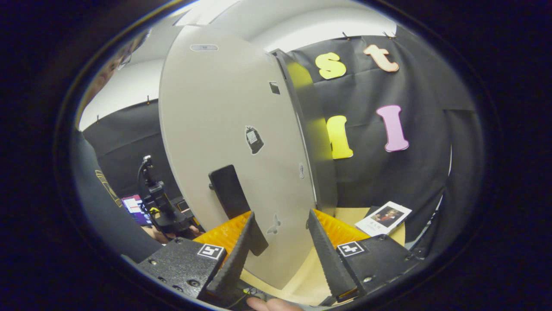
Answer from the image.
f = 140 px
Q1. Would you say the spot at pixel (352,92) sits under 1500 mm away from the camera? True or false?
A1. True

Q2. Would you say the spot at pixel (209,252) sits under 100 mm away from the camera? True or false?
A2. True

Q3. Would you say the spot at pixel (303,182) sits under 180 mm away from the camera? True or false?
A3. False

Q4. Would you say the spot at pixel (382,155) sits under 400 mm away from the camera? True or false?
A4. False

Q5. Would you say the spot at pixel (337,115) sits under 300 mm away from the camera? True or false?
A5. False

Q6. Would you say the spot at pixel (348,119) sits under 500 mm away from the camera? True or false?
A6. False

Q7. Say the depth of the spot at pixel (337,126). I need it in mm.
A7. 831 mm

